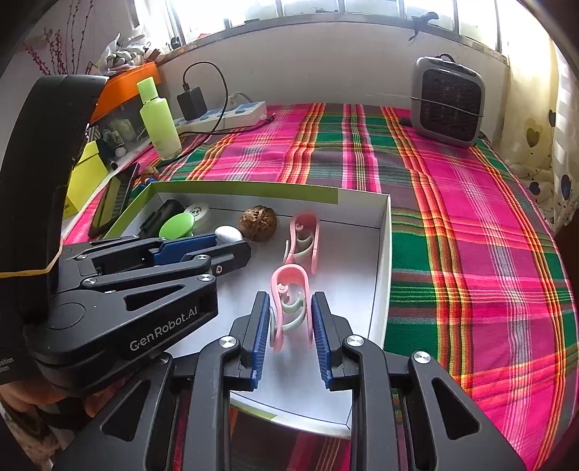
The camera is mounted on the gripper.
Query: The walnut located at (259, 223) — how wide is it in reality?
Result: 1.1 inches
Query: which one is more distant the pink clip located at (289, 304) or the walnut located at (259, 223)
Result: the walnut
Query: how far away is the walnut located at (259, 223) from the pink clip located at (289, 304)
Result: 2.6 inches
